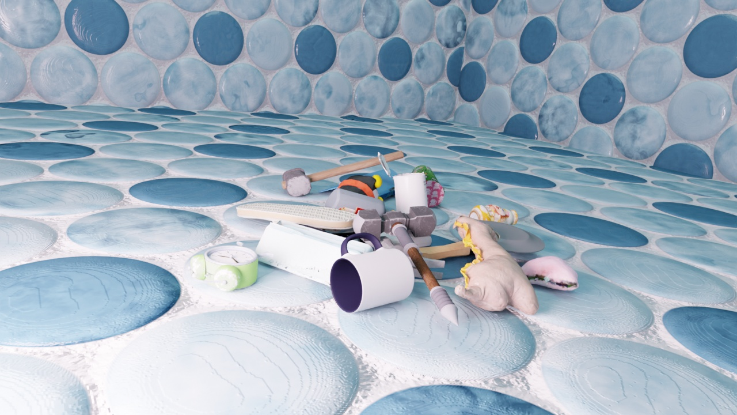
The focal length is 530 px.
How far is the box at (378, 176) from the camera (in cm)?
143.1
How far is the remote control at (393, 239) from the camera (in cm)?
104.4
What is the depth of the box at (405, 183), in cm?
125.0
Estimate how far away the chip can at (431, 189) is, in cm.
145.3
